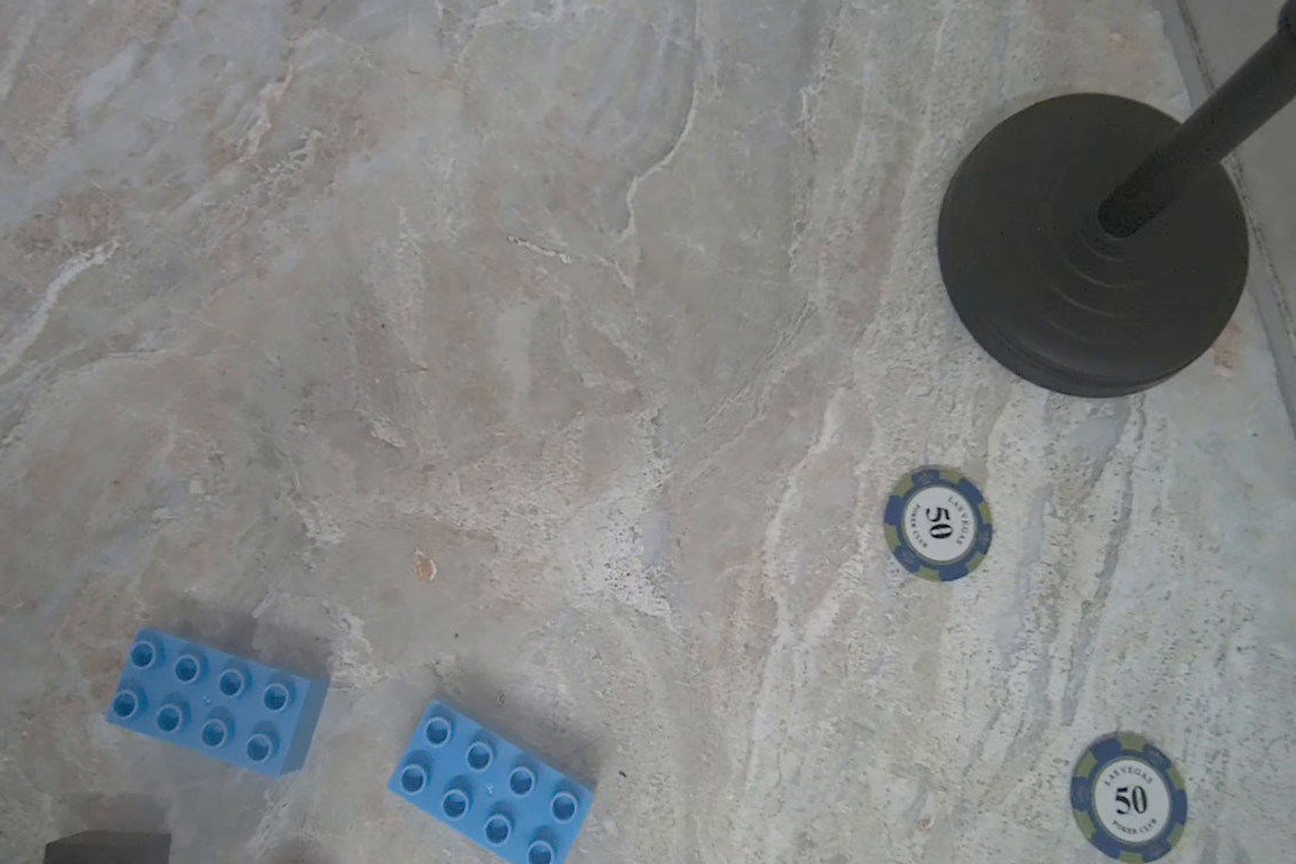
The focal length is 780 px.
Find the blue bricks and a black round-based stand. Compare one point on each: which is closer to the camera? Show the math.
Blue bricks: at (493, 791), depth ~ 26.2 cm
Black round-based stand: at (1092, 238), depth ~ 29.3 cm
Comparison: 26.2 < 29.3
Closer: blue bricks
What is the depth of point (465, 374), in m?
0.31
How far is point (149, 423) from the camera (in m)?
0.30
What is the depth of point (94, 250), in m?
0.32
